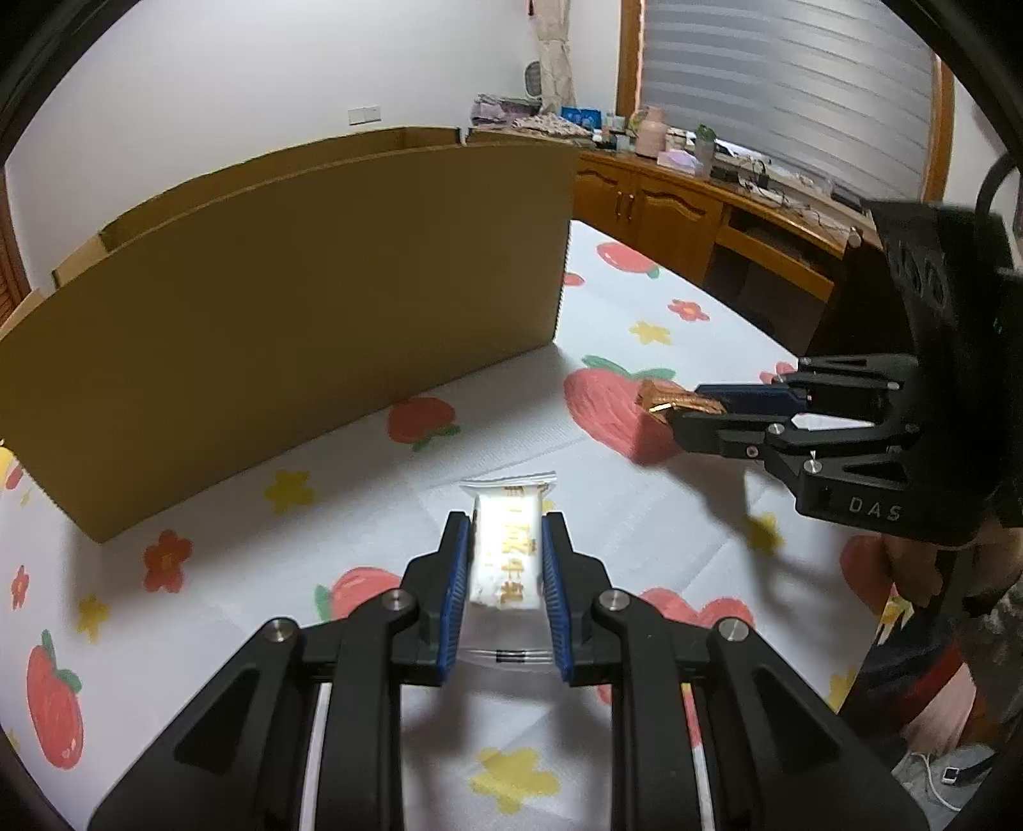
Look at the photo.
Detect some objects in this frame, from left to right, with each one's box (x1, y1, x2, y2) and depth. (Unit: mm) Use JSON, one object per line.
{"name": "brown cardboard box", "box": [0, 143, 575, 541], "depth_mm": 119}
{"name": "blue box", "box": [561, 107, 602, 130], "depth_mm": 1448}
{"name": "wooden desk", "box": [575, 151, 847, 301], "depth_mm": 1128}
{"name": "pink bottle", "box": [636, 107, 669, 159], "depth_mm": 1189}

